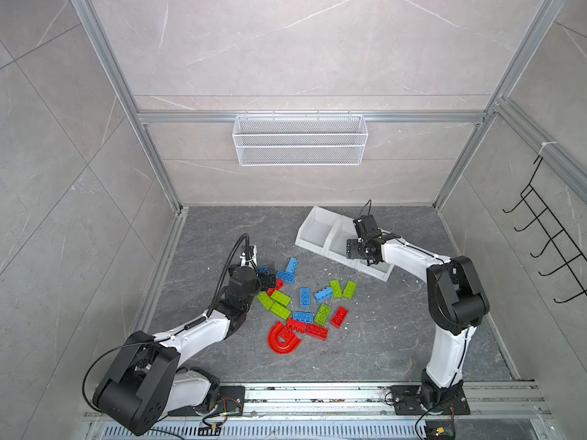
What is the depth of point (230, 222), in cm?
117.5
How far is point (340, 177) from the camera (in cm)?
115.9
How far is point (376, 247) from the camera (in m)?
0.737
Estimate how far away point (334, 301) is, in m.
0.941
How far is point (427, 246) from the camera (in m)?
1.099
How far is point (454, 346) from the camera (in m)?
0.565
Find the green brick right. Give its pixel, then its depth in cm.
(320, 318), 88.2 cm
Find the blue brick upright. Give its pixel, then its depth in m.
(291, 267), 0.992 m
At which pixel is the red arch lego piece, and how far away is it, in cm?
(292, 341), 84.8 cm
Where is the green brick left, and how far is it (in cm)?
(264, 299), 94.1 cm
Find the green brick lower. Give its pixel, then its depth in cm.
(280, 310), 90.5 cm
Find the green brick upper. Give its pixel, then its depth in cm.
(283, 299), 92.9 cm
